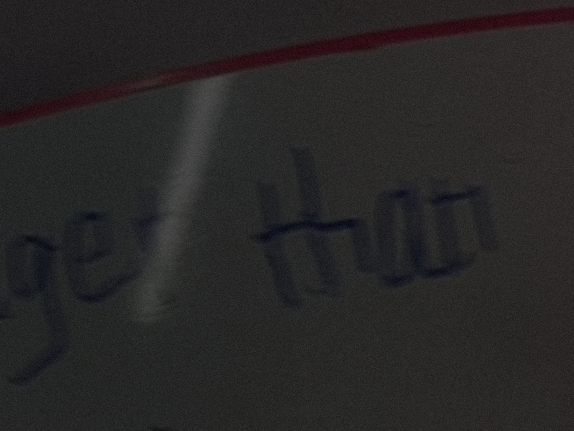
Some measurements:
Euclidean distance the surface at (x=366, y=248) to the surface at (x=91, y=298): 10.5 centimeters.
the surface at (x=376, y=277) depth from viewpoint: 26.1 centimeters.
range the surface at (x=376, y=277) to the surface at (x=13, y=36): 71.2 centimeters.
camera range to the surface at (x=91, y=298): 27.0 centimeters.
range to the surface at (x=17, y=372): 26.8 centimeters.
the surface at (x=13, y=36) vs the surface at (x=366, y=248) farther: The surface at (x=13, y=36).
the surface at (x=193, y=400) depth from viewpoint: 26.0 centimeters.
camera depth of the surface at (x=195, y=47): 71.4 centimeters.
